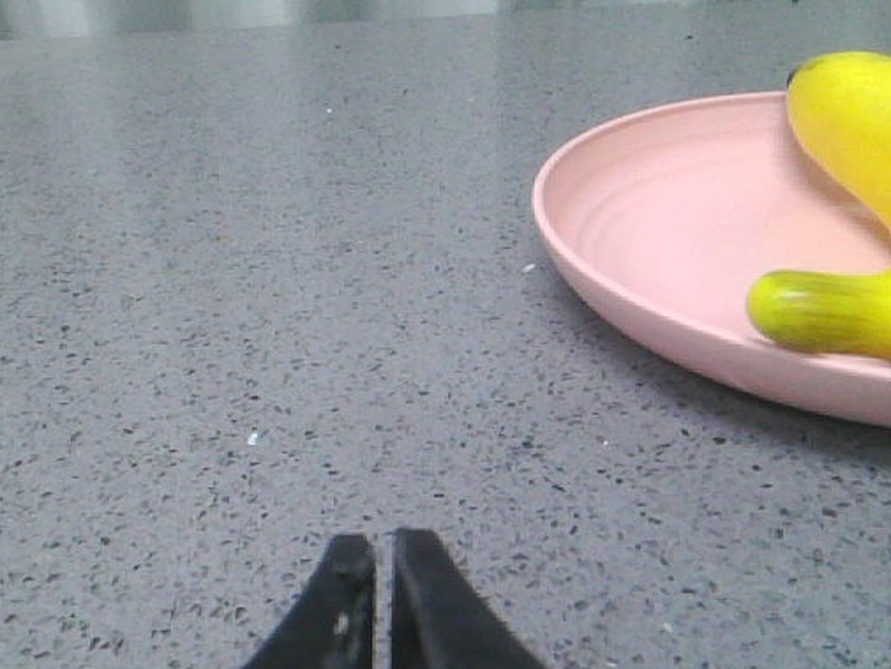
How far to the side of the end effector does the banana near [883, 149] lie, in centimeters?
=> For the banana near [883, 149]: 15.4 cm to the right.
What's the approach-axis offset to the banana near [883, 149] from the fingertips, in centimeters?
=> About 17.3 cm along the axis.
does the gripper's pointing line pass within 4 cm of the pink plate near [660, 230]
=> no
Quick one: in the hand's frame, is the banana near [883, 149] up or down from the tool line, and how far, in centimeters?
=> Move 4.7 cm up.
How far in front of the end effector tip, along its axis, is the pink plate near [660, 230], in centimeters?
=> The pink plate near [660, 230]: 20.1 cm.
